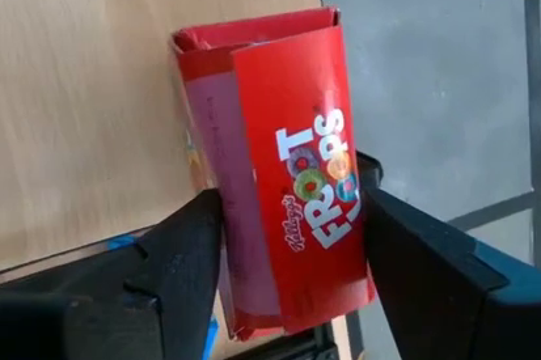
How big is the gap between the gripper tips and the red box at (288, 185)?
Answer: Roughly 20 millimeters.
